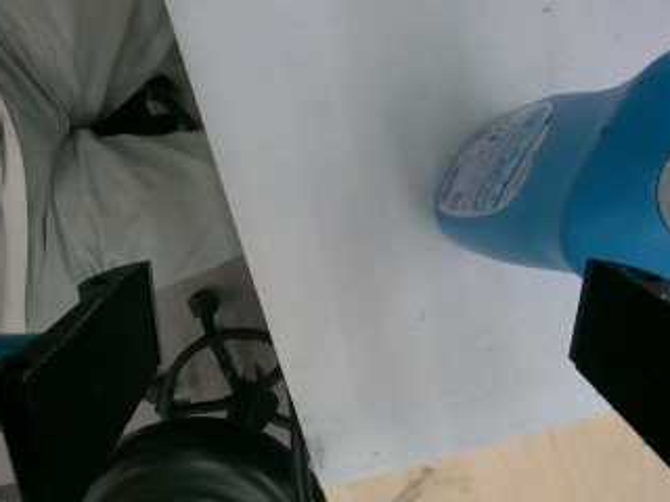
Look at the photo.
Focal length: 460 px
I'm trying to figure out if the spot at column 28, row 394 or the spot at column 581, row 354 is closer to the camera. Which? spot at column 28, row 394
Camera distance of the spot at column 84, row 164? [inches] 16.2
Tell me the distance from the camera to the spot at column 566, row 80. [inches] 11.4
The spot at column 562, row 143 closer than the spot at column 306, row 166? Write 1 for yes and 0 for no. 1
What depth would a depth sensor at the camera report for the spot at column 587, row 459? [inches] 13.0
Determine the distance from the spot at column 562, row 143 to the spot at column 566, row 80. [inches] 6.2
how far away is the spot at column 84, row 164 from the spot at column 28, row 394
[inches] 16.3
